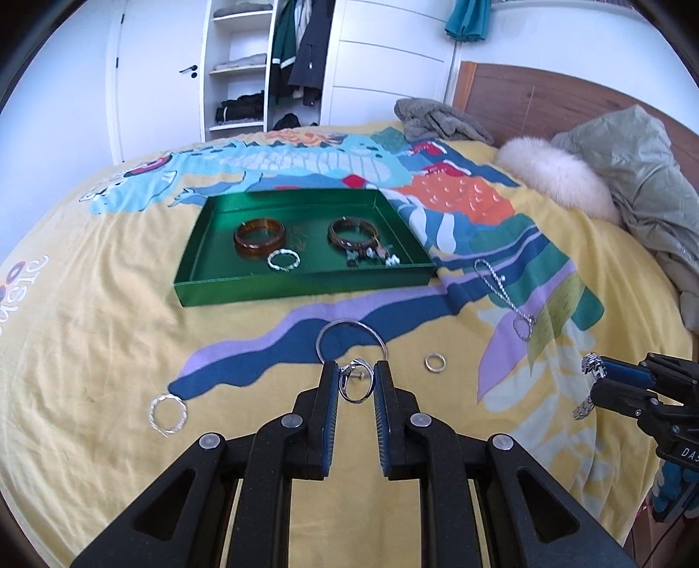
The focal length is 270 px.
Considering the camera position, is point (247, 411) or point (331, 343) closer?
point (247, 411)

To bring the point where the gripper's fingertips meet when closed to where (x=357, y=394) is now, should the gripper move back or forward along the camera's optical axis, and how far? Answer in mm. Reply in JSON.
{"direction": "forward", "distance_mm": 93}

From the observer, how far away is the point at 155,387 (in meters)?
0.191

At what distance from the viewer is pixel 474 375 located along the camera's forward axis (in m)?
0.243

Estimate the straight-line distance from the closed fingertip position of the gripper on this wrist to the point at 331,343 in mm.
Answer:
129

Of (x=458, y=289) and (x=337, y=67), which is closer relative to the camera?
(x=458, y=289)

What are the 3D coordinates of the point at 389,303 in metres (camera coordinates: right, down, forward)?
(0.038, 0.007, 0.302)

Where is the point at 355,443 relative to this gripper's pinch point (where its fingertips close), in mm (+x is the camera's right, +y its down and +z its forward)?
(0, 81, 62)

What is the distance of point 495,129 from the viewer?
89.8cm

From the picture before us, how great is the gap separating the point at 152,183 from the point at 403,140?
30.98 inches

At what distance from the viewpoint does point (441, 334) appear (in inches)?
11.01

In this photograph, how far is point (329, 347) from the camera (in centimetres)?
25.3

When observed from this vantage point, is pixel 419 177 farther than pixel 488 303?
Yes

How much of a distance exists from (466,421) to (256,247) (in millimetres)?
310

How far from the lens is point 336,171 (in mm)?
532

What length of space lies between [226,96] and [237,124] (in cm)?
44.5

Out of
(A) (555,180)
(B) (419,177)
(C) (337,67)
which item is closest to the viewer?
(A) (555,180)

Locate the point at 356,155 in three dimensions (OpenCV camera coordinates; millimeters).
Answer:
(3, -405, 689)

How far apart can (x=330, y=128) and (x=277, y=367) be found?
1165mm

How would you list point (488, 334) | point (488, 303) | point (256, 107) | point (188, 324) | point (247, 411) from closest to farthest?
1. point (247, 411)
2. point (188, 324)
3. point (488, 334)
4. point (488, 303)
5. point (256, 107)

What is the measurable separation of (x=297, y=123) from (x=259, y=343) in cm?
170.2

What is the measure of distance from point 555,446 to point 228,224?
0.512 metres

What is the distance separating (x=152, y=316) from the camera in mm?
240

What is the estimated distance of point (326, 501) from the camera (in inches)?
6.11

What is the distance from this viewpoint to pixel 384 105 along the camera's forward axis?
4.202 ft

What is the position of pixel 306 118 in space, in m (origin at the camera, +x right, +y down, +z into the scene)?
(-0.332, -1.208, 1.497)

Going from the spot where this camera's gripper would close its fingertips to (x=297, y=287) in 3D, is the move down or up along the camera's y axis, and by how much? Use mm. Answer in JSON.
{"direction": "up", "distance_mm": 46}
